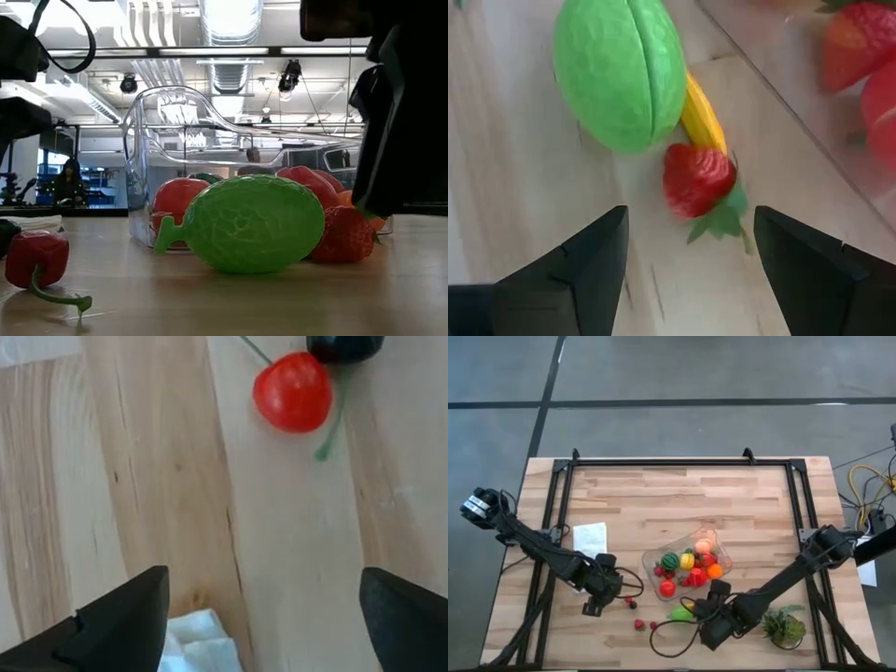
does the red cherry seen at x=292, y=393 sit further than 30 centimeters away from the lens nope
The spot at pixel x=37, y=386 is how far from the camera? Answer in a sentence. Looking through the camera, the spot at pixel x=37, y=386 is about 14.1 centimeters away.
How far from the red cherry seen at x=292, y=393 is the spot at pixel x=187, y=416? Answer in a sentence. The distance of the spot at pixel x=187, y=416 from the red cherry seen at x=292, y=393 is about 3.9 centimeters.
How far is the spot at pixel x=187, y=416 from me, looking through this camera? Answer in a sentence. The camera sees the spot at pixel x=187, y=416 at a depth of 14.2 centimeters.
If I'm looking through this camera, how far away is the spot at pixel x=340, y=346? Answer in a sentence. The camera is separated from the spot at pixel x=340, y=346 by 12.4 centimeters.
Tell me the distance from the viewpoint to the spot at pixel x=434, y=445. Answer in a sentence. Measured from the camera, the spot at pixel x=434, y=445 is 14.3 centimeters away.
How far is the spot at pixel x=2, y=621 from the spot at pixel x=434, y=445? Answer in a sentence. The distance from the spot at pixel x=2, y=621 to the spot at pixel x=434, y=445 is 17.2 centimeters.
